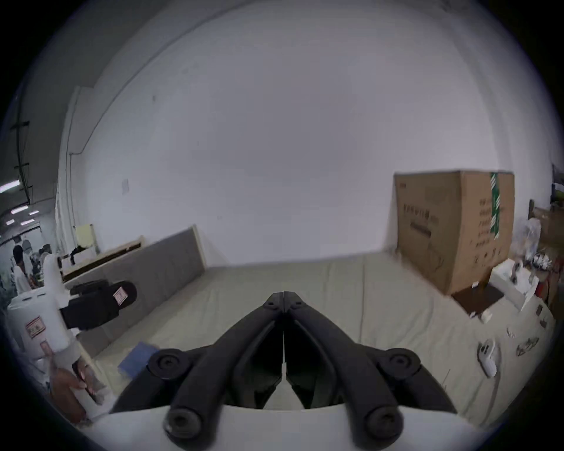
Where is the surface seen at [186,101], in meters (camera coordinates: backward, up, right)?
(-1.035, 1.095, -0.834)

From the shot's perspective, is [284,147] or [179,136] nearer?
[284,147]

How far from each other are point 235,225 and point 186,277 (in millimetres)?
540

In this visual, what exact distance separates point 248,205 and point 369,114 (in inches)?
40.66

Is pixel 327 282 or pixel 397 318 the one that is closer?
pixel 397 318

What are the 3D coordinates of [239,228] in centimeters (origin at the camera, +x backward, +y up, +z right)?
(-119.8, -2.0, -30.9)

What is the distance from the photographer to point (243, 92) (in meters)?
0.948

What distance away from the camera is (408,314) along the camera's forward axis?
1.437 ft

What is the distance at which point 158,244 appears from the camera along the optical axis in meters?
0.874

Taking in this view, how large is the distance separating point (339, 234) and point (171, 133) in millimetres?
1639

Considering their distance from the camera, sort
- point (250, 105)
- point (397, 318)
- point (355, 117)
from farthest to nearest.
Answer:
point (250, 105), point (355, 117), point (397, 318)

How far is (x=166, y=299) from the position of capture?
2.710ft

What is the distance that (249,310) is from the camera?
0.686m

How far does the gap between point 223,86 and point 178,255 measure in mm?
1338

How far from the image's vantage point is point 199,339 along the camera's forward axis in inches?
20.29

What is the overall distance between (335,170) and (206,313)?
1084 millimetres

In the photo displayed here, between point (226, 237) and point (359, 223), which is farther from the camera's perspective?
point (226, 237)

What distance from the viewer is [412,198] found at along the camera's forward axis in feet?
2.358

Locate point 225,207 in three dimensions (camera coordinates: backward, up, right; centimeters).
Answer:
(-118.4, 13.6, -41.8)

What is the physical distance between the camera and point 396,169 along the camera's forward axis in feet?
2.902

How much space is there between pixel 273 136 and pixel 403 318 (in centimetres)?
118.4

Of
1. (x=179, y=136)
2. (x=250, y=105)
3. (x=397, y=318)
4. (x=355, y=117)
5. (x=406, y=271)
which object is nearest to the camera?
(x=397, y=318)

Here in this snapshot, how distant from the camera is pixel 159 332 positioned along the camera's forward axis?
20.85 inches
